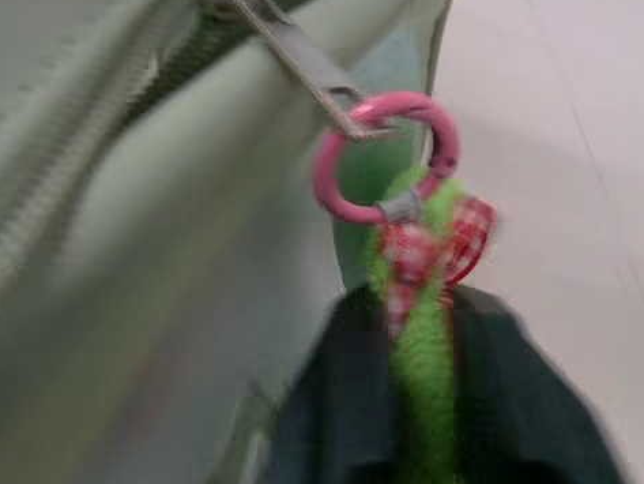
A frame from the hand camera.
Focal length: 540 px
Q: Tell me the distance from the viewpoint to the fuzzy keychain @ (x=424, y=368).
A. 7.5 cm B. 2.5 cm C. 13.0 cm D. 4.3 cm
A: A
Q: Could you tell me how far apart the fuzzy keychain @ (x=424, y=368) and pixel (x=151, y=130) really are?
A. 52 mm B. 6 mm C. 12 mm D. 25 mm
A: A
